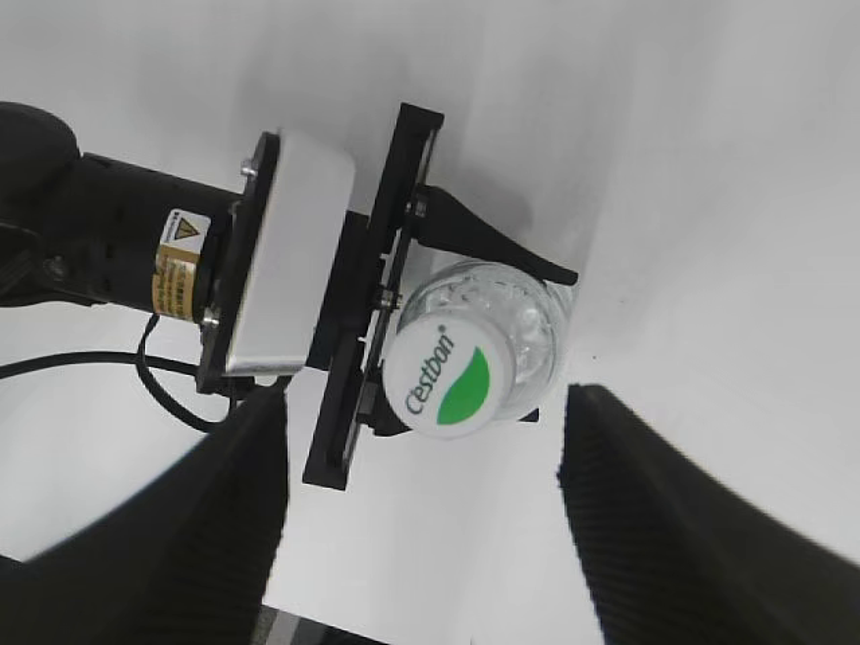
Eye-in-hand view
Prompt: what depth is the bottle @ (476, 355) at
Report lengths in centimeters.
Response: 15.5 centimeters

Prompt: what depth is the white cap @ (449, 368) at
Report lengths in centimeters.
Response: 15.6 centimeters

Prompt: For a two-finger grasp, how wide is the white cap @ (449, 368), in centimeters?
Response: 3.0 centimeters

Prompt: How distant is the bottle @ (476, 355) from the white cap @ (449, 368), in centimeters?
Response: 0.7 centimeters

